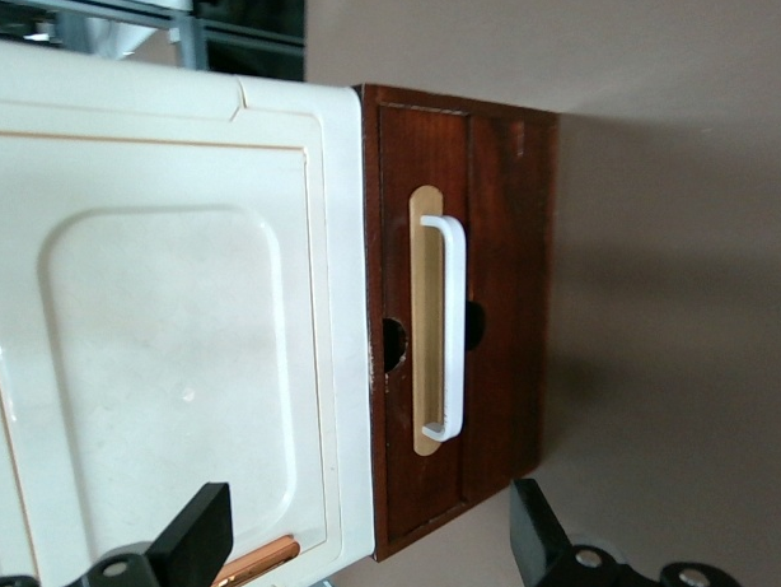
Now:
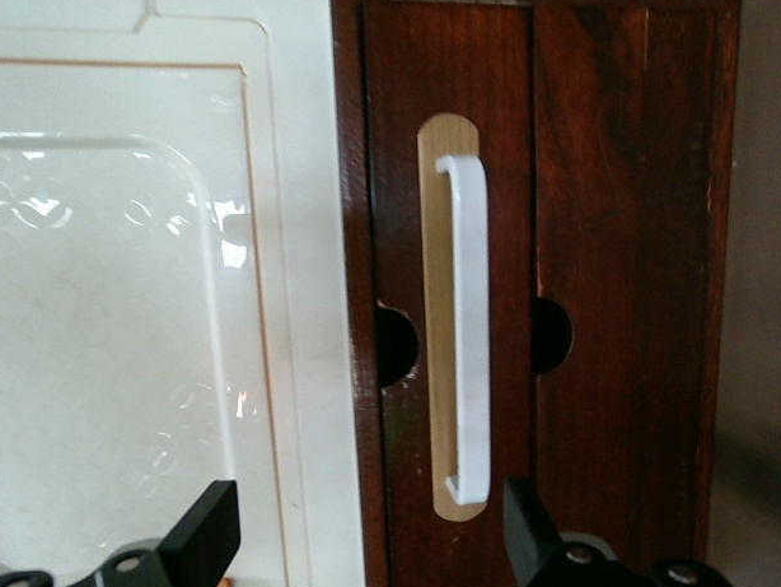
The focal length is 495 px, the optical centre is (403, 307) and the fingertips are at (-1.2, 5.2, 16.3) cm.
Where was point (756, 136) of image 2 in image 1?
[568, 200]
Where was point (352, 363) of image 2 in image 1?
[370, 359]
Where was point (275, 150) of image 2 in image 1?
[324, 212]
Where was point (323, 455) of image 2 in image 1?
[350, 428]
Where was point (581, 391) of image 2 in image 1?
[490, 358]
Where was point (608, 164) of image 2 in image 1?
[504, 216]
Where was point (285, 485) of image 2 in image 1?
[326, 455]
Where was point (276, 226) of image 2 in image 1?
[324, 267]
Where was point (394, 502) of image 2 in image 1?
[391, 451]
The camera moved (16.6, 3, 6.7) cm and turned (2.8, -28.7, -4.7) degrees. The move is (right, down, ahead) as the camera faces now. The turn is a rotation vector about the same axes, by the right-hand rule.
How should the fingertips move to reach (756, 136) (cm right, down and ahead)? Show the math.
In image 1: (568, 200)
Lens distortion: small
With the camera's turn undone = (568, 200) rotated by (-2.8, 28.7, 4.7) degrees = (944, 220)
Parallax in x = 944 − 756 = 188 px
Pixels from centre = 944 − 403 = 541 px
Depth = (focal length × move right − pixels from centre × move ahead) / parallax = (495 × 16.6 − 541 × 6.7) / 188 = (8217 − 3624.7) / 188 = 4592.3 / 188 = 24.4 cm
Right of the camera = (x − centre x) × depth / focal length = (756 − 403) × 24.4 / 495 = 17.4 cm
Down from the camera = (y − centre y) × depth / focal length = (136 − 307) × 24.4 / 495 = -8.4 cm
Offset = (right, down, depth) − fingertips = (17.4, -8.4, 24.4) − (-1.2, 5.2, 16.3) = (18.6, -13.6, 8.1) cm
Between the fingers? no
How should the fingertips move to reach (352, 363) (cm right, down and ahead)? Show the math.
In image 1: (370, 359)
Lens distortion: small
With the camera's turn undone = (370, 359) rotated by (-2.8, 28.7, 4.7) degrees = (627, 398)
Parallax in x = 627 − 352 = 275 px
Pixels from centre = 627 − 403 = 224 px
Depth = (focal length × move right − pixels from centre × move ahead) / parallax = (495 × 16.6 − 224 × 6.7) / 275 = (8217 − 1500.8) / 275 = 6716.2 / 275 = 24.4 cm
Right of the camera = (x − centre x) × depth / focal length = (352 − 403) × 24.4 / 495 = -2.5 cm
Down from the camera = (y − centre y) × depth / focal length = (363 − 307) × 24.4 / 495 = 2.8 cm
Offset = (right, down, depth) − fingertips = (-2.5, 2.8, 24.4) − (-1.2, 5.2, 16.3) = (-1.3, -2.4, 8.1) cm
Between the fingers? no
